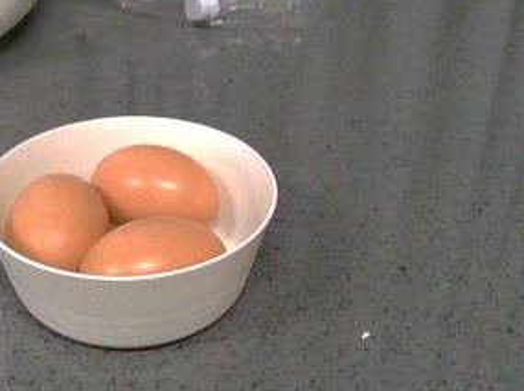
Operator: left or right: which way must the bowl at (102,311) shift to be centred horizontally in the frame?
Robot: right
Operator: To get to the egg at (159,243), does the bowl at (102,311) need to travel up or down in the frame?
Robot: up
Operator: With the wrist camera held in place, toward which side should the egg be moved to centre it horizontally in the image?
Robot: right
